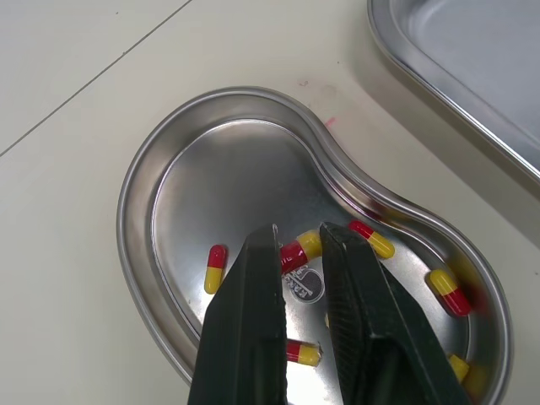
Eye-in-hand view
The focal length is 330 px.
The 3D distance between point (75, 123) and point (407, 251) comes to 20.9 centimeters.
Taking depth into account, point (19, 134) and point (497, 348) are 28.5 centimeters apart.
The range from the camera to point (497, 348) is 11.7 centimeters.
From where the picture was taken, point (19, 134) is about 21.9 centimeters away.
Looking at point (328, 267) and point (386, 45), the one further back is point (386, 45).
